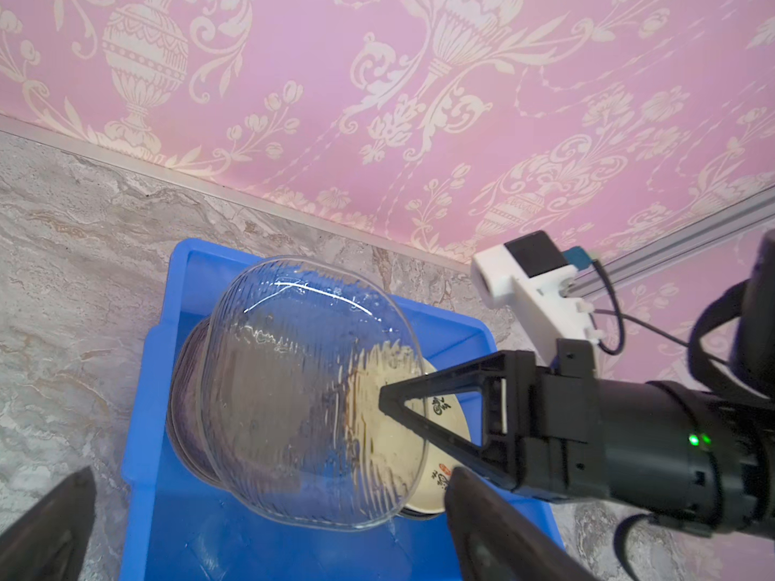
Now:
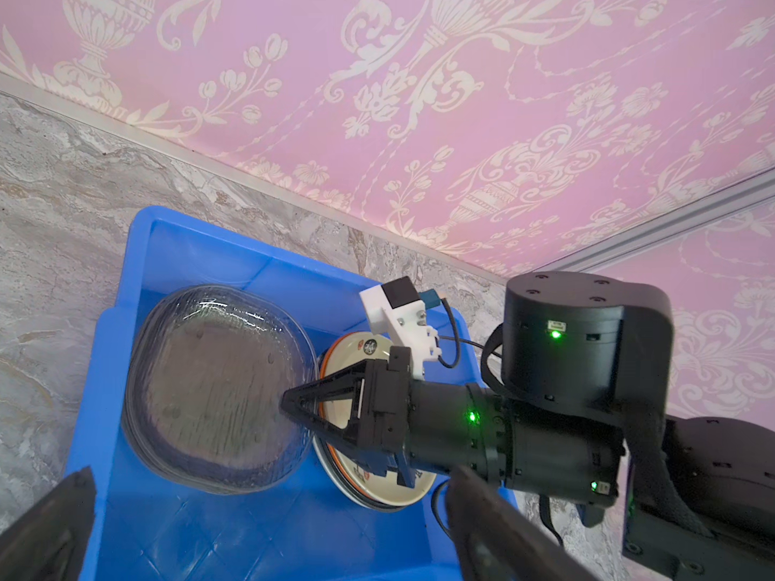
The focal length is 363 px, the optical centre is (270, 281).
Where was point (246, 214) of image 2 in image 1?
[272, 240]
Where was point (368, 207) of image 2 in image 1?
[392, 226]
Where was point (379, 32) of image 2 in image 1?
[386, 69]
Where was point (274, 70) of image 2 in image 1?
[292, 111]
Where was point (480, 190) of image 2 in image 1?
[504, 203]
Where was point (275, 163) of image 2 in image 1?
[298, 192]
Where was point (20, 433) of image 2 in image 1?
[83, 437]
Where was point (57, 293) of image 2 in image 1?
[111, 317]
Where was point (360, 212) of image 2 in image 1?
[384, 231]
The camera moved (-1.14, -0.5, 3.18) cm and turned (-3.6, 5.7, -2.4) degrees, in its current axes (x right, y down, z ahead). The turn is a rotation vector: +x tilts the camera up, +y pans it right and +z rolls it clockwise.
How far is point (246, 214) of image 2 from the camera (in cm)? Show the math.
Same point in image 1: (272, 240)
Lens distortion: small
Corrected for the turn = (272, 240) rotated by (3.6, -5.7, 2.4) degrees = (238, 216)
Disparity in x = 238 - 246 = -8 px, too small to triangulate
Estimated depth ≈ 43.5 cm
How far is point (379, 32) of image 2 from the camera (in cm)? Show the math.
Same point in image 1: (386, 69)
Lens distortion: small, but non-square pixels can throw off triangulation
Estimated depth ≈ 34.6 cm
